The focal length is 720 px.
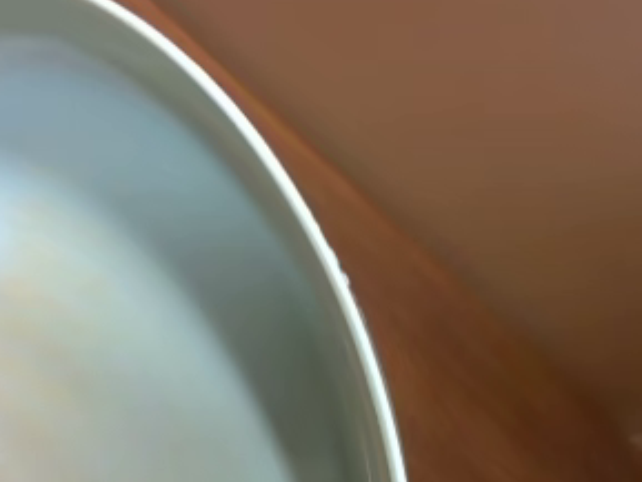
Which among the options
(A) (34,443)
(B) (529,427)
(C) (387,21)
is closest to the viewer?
(A) (34,443)

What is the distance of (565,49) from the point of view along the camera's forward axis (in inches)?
20.79

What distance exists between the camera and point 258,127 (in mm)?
573

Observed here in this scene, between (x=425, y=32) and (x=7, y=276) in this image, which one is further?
(x=425, y=32)

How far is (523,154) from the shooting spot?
0.599 metres

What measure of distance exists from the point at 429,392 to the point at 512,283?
0.615ft

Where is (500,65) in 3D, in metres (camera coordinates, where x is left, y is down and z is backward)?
(-0.138, -0.134, -0.546)

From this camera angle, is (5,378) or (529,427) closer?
(5,378)

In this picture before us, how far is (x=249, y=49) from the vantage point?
564mm

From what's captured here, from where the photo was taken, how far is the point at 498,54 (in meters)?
0.539

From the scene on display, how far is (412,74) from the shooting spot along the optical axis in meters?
0.561

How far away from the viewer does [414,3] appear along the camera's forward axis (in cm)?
52.0

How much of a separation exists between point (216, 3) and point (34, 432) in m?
0.449

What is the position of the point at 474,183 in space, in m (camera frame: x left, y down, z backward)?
(-0.136, -0.051, -0.626)

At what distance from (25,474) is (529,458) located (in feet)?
1.909

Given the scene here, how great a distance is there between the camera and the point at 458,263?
2.278 feet

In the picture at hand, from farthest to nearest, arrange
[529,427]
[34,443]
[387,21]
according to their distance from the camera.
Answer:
[529,427], [387,21], [34,443]

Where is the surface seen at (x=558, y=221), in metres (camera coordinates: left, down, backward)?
(-0.219, -0.019, -0.645)

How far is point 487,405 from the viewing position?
63.5 cm

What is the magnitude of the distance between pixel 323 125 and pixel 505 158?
0.156 m

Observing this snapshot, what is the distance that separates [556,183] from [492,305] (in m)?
0.166

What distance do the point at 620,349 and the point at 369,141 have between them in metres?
0.382
